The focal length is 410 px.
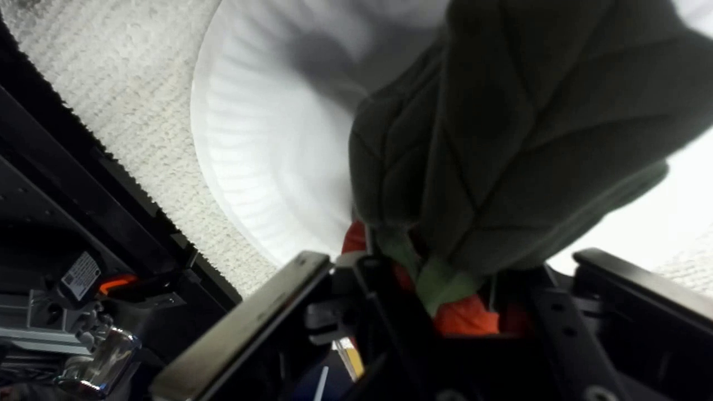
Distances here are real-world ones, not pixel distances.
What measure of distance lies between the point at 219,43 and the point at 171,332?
0.404 meters

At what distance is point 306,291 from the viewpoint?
4.33 inches

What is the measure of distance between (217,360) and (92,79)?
0.152 metres

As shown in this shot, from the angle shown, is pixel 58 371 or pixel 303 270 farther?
pixel 58 371

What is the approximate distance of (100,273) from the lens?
364mm

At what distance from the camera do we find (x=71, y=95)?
0.185m

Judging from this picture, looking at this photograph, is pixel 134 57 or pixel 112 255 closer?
pixel 134 57

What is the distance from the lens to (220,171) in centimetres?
20.0

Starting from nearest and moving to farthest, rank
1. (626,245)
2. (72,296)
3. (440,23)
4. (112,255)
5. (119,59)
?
(440,23)
(119,59)
(626,245)
(72,296)
(112,255)

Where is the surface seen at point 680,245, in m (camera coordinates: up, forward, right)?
(-0.023, 0.211, 0.167)

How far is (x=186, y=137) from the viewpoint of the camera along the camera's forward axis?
0.196 meters

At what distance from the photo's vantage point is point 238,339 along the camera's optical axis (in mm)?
92

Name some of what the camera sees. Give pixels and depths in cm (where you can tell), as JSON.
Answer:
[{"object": "leaves", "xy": [518, 138]}, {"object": "white plate", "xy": [267, 150], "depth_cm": 19.4}]

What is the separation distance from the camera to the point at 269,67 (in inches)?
6.39

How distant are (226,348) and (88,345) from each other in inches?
16.08

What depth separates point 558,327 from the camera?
90mm

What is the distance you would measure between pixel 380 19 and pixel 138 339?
46.2 cm

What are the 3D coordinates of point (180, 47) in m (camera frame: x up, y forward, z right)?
(0.061, 0.162, -0.070)
